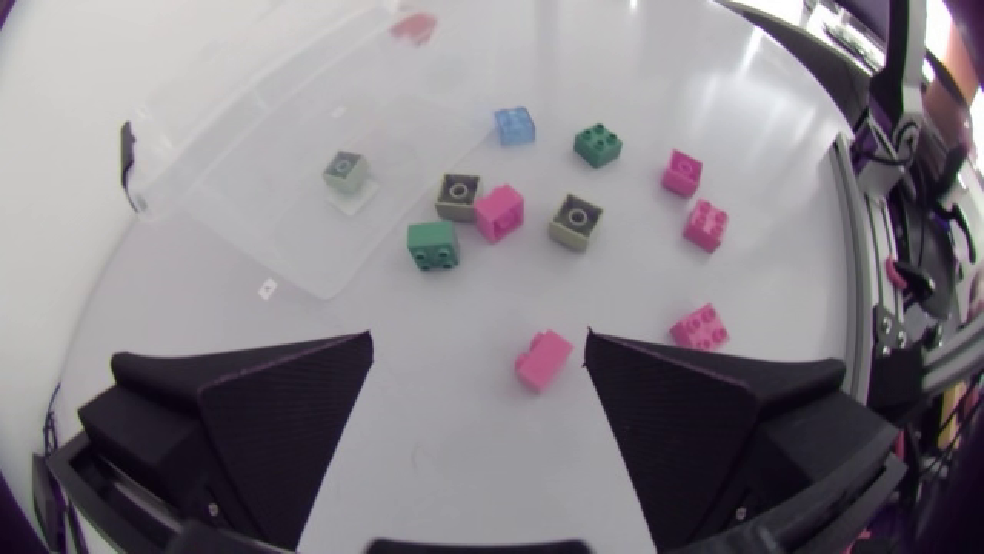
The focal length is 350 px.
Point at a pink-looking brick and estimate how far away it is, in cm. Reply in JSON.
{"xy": [704, 228], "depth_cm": 23.1}
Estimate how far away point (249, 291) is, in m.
0.266
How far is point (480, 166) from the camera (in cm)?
30.5
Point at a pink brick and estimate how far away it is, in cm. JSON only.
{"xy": [541, 362], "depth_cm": 18.8}
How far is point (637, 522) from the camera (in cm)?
15.5
